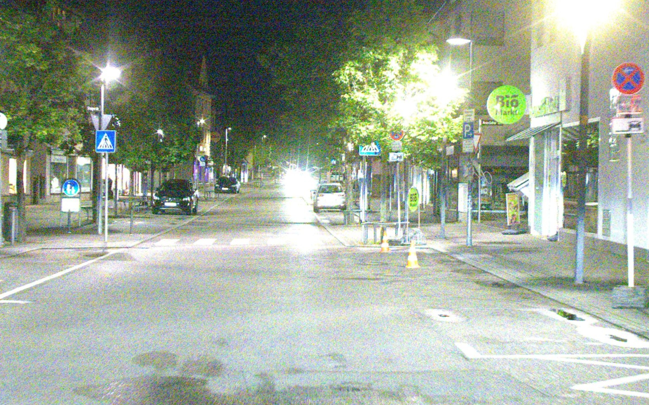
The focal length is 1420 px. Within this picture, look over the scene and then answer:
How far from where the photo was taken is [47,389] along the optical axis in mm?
10865

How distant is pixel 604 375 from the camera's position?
11.8 m

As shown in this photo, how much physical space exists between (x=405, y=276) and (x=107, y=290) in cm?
570

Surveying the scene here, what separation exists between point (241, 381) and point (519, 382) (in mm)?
2235

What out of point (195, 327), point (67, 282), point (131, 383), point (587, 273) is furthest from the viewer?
point (587, 273)

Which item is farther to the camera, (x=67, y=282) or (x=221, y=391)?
(x=67, y=282)

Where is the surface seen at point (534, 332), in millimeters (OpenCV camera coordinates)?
(2245, 1386, 15241)

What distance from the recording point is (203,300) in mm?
19705

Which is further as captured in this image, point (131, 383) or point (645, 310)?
point (645, 310)

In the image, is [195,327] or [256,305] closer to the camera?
[195,327]

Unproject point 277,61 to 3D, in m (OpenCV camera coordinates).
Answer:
(-1.81, -5.41, 54.60)

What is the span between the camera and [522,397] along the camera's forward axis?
35.0ft

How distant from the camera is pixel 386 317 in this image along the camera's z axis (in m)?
17.0

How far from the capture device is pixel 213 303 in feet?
62.1

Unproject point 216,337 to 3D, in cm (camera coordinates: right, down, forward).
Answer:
(-113, 140, 1486)

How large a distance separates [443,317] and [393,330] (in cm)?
155

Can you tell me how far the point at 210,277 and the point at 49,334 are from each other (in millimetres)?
9697

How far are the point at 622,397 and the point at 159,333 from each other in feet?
20.0

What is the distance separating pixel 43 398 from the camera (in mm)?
10579

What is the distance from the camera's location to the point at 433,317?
56.5 ft

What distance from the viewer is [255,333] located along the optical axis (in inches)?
597

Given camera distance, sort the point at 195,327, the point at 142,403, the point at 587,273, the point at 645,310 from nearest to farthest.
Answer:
the point at 142,403 → the point at 195,327 → the point at 645,310 → the point at 587,273

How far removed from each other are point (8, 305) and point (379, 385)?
8.60 meters
